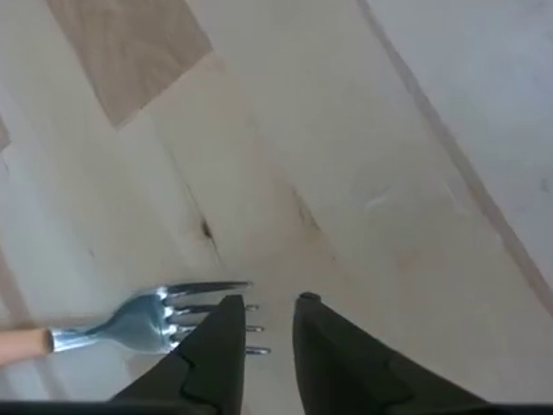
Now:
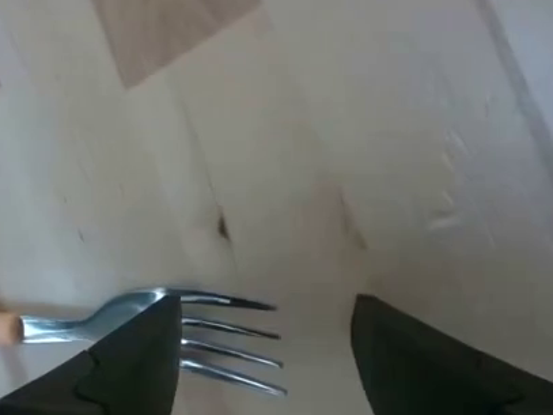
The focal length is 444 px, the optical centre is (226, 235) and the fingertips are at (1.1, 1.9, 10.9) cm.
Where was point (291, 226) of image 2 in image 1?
[258, 221]
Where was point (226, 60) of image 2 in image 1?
[191, 99]
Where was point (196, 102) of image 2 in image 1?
[172, 134]
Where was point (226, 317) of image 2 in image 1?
[217, 298]
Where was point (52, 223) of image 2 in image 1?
[66, 248]
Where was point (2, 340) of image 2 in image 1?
[35, 353]
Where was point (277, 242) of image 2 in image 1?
[249, 235]
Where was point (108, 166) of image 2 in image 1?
[107, 194]
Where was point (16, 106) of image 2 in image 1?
[27, 155]
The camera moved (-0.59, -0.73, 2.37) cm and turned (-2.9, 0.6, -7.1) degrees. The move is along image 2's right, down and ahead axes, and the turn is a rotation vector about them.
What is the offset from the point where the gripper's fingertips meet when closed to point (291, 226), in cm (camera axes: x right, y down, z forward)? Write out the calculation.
Same point in image 1: (258, 221)
Lens distortion: small
With the camera's turn undone = (258, 221) rotated by (2.9, -0.6, 7.1) degrees = (256, 202)
Shift in x = 256 − 291 = -35 px
Pixels from centre = 256 − 226 = 30 px
Depth = (focal length × move right − pixels from centre × move ahead) ÷ shift = (444 × (-0.59) − 30 × 2.37) ÷ (-35) = (-261.96 − 71.1) ÷ (-35) = -333.06 ÷ (-35) = 9.5 cm
Right of the camera = (x − centre x) × depth ÷ focal length = (291 − 226) × 9.5 ÷ 444 = 1.4 cm
Down from the camera = (y − centre y) × depth ÷ focal length = (226 − 235) × 9.5 ÷ 444 = -0.2 cm
From the fingertips = (right, down, depth) − fingertips = (1.4, -0.2, 9.5) − (1.1, 1.9, 10.9) = (0.3, -2.1, -1.4) cm
Would closing now pinch that exact spot? no
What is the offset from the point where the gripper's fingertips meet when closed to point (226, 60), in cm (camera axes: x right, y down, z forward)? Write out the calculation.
Same point in image 1: (191, 99)
Lens distortion: small
With the camera's turn undone = (191, 99) rotated by (2.9, -0.6, 7.1) degrees = (204, 70)
Shift in x = 204 − 226 = -22 px
Pixels from centre = 204 − 226 = -22 px
Depth = (focal length × move right − pixels from centre × move ahead) ÷ shift = (444 × (-0.59) − (-22) × 2.37) ÷ (-22) = (-261.96 − (-52.14)) ÷ (-22) = -209.82 ÷ (-22) = 9.5 cm
Right of the camera = (x − centre x) × depth ÷ focal length = (226 − 226) × 9.5 ÷ 444 = 0.0 cm
Down from the camera = (y − centre y) × depth ÷ focal length = (60 − 235) × 9.5 ÷ 444 = -3.7 cm
From the fingertips = (right, down, depth) − fingertips = (0.0, -3.7, 9.5) − (1.1, 1.9, 10.9) = (-1.1, -5.6, -1.4) cm
Would closing now pinch that exact spot? no
